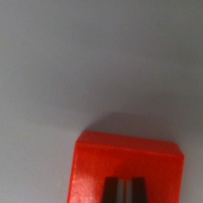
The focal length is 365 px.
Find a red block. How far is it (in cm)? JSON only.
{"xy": [126, 166], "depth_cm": 14.5}
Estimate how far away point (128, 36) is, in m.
0.163
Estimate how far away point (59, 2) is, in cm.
16.2
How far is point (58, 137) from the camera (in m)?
0.164
